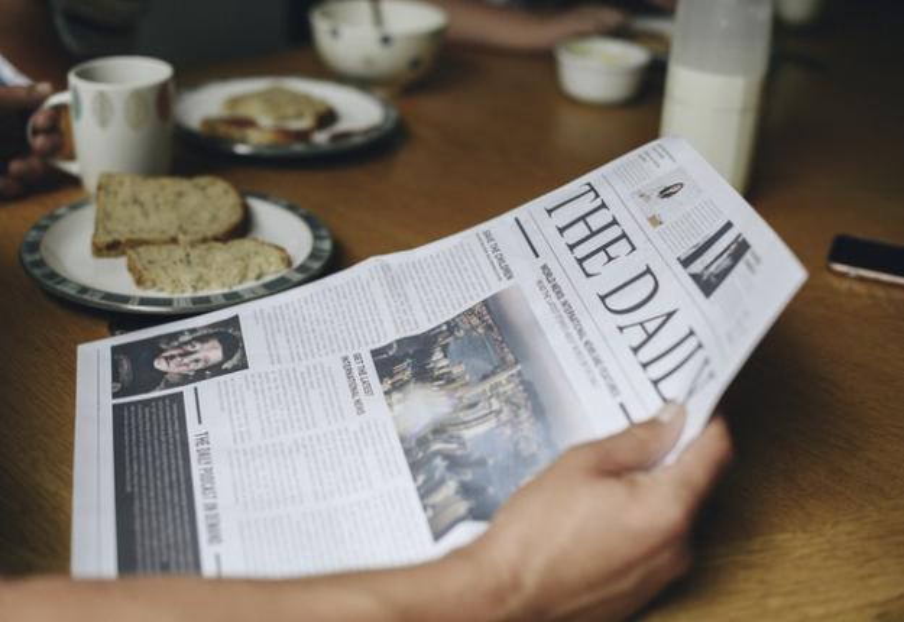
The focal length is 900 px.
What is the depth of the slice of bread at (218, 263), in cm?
75.6
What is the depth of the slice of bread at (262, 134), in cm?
103.2
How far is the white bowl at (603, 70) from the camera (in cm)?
124.1
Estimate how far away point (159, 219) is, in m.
0.836
